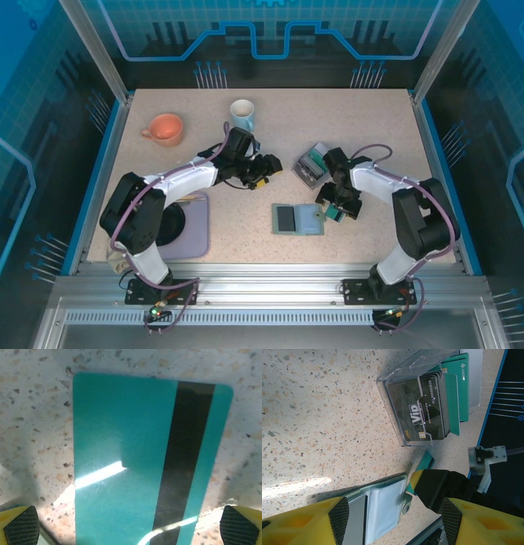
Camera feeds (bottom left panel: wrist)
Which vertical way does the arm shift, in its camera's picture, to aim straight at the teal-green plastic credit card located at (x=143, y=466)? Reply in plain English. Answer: It's up.
